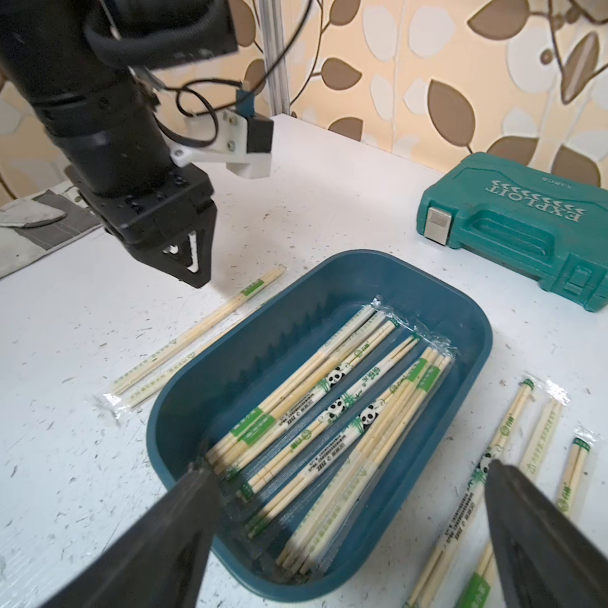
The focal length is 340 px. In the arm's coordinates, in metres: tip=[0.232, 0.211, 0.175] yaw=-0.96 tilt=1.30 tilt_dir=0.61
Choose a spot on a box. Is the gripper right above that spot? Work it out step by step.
Box: at (430, 300)
Spot straight below the gripper: (342, 582)
Error right in the picture ≈ 0.082 m
Error up in the picture ≈ 0.206 m
Picture right, in the arm's axes = (cos(yaw), sin(yaw)) = (cos(-0.96), sin(-0.96)) = (0.574, -0.819)
Picture up, in the arm's axes = (-sin(yaw), cos(yaw)) = (0.819, 0.574)
Move = error right * picture right + error up * picture up = 0.082 * (0.574, -0.819) + 0.206 * (0.819, 0.574) = (0.216, 0.051) m
Target = tip + move = (0.232, 0.211) + (0.216, 0.051) = (0.448, 0.262) m
Distance to move = sqrt(0.216^2 + 0.051^2) = 0.222 m
Lined up (within 0.02 m)? 0.222 >= 0.02, so no
